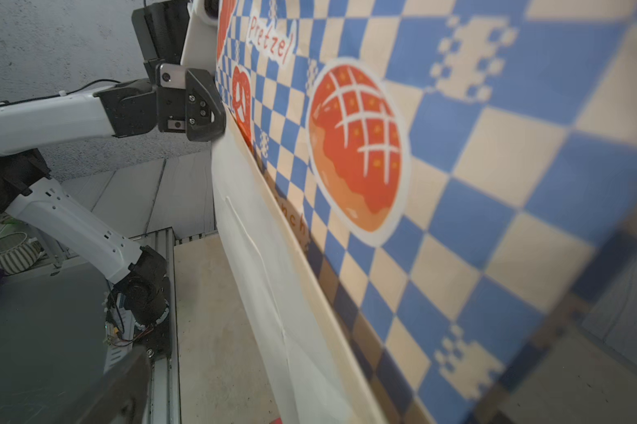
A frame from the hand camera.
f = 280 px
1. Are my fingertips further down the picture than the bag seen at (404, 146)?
Yes.
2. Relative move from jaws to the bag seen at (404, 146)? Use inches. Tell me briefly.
It needs 1.1 inches right, 2.7 inches up and 0.1 inches back.
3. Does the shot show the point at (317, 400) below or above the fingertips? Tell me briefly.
The point at (317, 400) appears below the fingertips in the shot.
